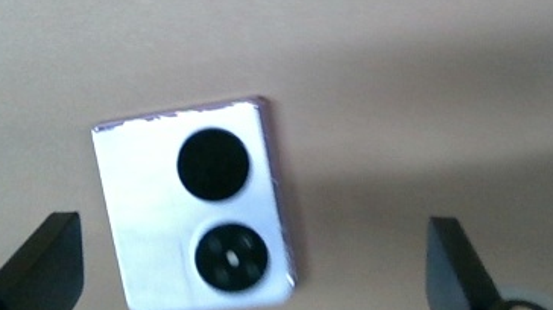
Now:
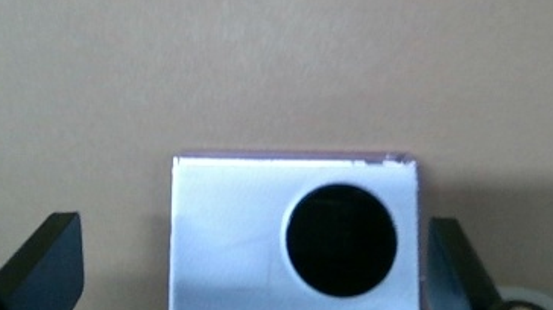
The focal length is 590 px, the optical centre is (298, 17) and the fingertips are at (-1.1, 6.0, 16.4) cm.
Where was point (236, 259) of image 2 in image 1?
[148, 189]
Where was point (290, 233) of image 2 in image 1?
[180, 165]
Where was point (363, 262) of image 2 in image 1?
[229, 178]
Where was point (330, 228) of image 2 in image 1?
[205, 157]
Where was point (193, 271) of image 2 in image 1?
[120, 203]
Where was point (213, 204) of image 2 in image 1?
[125, 156]
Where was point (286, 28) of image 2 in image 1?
[159, 19]
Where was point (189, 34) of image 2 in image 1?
[89, 35]
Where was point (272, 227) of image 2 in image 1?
[168, 164]
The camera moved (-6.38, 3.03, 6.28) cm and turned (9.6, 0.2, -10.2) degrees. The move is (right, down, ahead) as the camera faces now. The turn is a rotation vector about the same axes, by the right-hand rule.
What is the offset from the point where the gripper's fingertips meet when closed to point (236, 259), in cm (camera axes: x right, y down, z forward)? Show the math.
In image 1: (148, 189)
Lens distortion: small
Without the rotation = (148, 189) rotated by (-9.6, -0.2, 10.2) degrees = (97, 270)
Shift in x = 97 − 236 = -139 px
Pixels from centre = 97 − 298 = -201 px
Depth = (focal length × move right − pixels from centre × move ahead) ÷ shift = (590 × (-6.38) − (-201) × 6.28) ÷ (-139) = (-3764.2 − (-1262.28)) ÷ (-139) = -2501.92 ÷ (-139) = 18.0 cm
Right of the camera = (x − centre x) × depth ÷ focal length = (236 − 298) × 18.0 ÷ 590 = -1.9 cm
Down from the camera = (y − centre y) × depth ÷ focal length = (259 − 17) × 18.0 ÷ 590 = 7.4 cm
From the fingertips = (right, down, depth) − fingertips = (-1.9, 7.4, 18.0) − (-1.1, 6.0, 16.4) = (-0.8, 1.4, 1.6) cm
Between the fingers? maybe
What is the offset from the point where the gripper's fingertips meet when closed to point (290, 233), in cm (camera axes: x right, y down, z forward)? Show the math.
In image 1: (180, 165)
Lens distortion: small
Without the rotation = (180, 165) rotated by (-9.6, -0.2, 10.2) degrees = (136, 250)
Shift in x = 136 − 290 = -154 px
Pixels from centre = 136 − 298 = -162 px
Depth = (focal length × move right − pixels from centre × move ahead) ÷ shift = (590 × (-6.38) − (-162) × 6.28) ÷ (-154) = (-3764.2 − (-1017.36)) ÷ (-154) = -2746.84 ÷ (-154) = 17.8 cm
Right of the camera = (x − centre x) × depth ÷ focal length = (290 − 298) × 17.8 ÷ 590 = -0.2 cm
Down from the camera = (y − centre y) × depth ÷ focal length = (233 − 17) × 17.8 ÷ 590 = 6.5 cm
From the fingertips = (right, down, depth) − fingertips = (-0.2, 6.5, 17.8) − (-1.1, 6.0, 16.4) = (0.9, 0.5, 1.4) cm
Between the fingers? maybe
